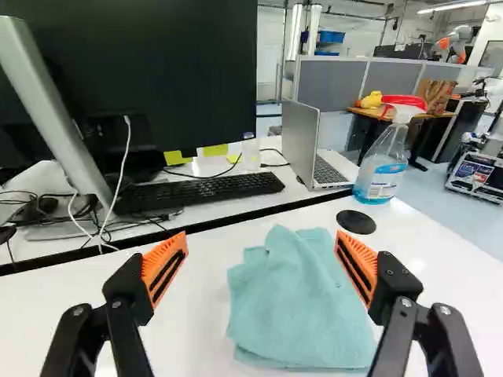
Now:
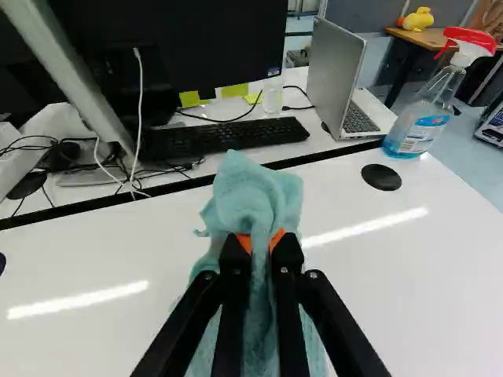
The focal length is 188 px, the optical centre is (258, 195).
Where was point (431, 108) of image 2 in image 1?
[386, 159]
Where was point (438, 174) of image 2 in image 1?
[410, 217]
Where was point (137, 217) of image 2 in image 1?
[99, 271]
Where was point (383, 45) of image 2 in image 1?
[348, 120]
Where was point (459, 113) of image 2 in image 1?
[426, 169]
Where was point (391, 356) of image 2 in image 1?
out of view
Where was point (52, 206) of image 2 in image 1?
[12, 261]
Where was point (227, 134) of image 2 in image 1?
[207, 187]
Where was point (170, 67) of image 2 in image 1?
[155, 131]
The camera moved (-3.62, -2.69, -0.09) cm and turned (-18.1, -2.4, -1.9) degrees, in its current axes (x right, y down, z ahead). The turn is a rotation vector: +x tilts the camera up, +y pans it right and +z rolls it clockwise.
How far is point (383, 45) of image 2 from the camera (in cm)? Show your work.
Same point in image 1: (348, 120)
Lens distortion: small
Corrected for the turn = (348, 120) rotated by (18.1, 2.4, 1.9) degrees = (382, 39)
Shift in y = 39 − 45 = -6 px, too small to triangulate
Depth ≈ 183.8 cm
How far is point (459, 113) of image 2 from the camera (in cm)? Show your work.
Same point in image 1: (426, 169)
Lens distortion: too large to triangulate
Depth ≈ 213.8 cm
